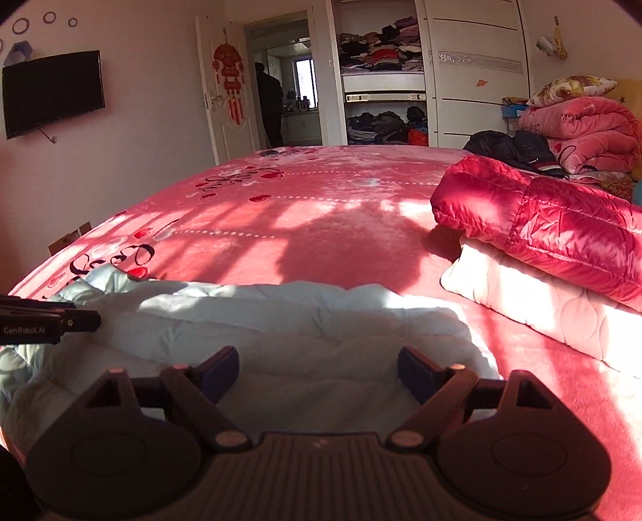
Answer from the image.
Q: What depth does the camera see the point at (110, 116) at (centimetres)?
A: 128.4 centimetres
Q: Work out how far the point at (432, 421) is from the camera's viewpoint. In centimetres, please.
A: 6.3 centimetres
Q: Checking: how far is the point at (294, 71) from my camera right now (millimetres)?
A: 3972 millimetres
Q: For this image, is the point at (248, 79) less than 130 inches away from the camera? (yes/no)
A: yes
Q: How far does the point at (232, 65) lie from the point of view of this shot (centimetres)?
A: 219.9 centimetres
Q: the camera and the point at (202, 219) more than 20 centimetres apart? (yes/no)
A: yes
